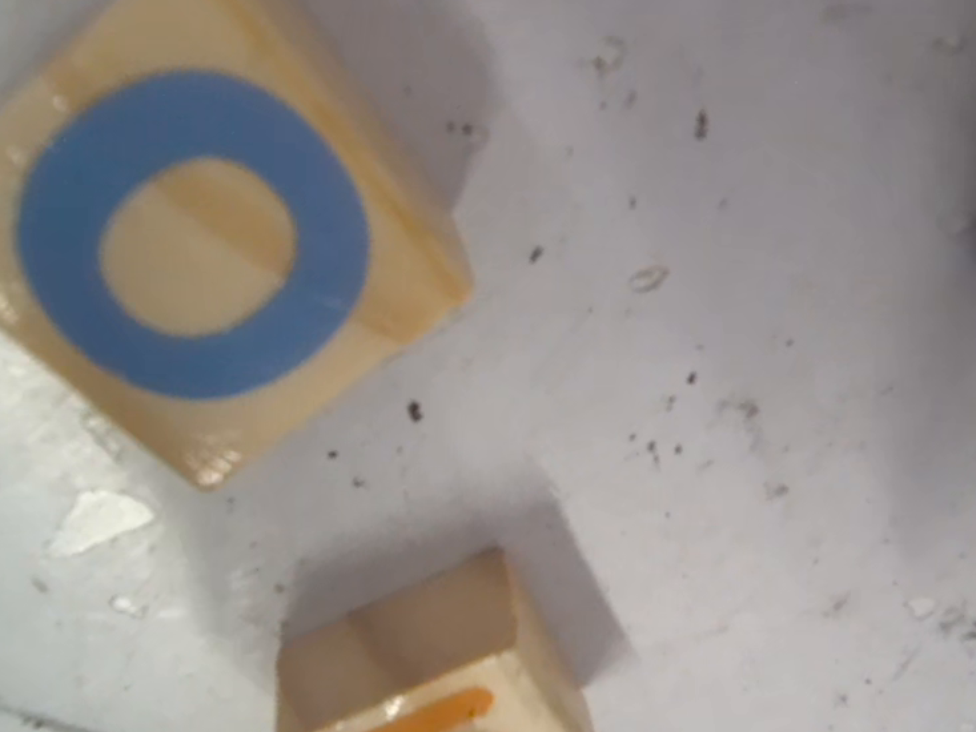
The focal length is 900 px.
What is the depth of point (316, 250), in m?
0.067
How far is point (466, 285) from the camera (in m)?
0.072
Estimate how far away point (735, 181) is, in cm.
8.6
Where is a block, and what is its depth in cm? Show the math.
Location: (183, 216)
Opposite edges: (53, 367), (354, 90)
Size in the image = √((354 - 53)² + (367 - 90)²) = 409 px
Physical size ≈ 3.0 cm
Depth = focal length × physical size / size in the image = 900 × 3.0 / 409 = 6.6 cm
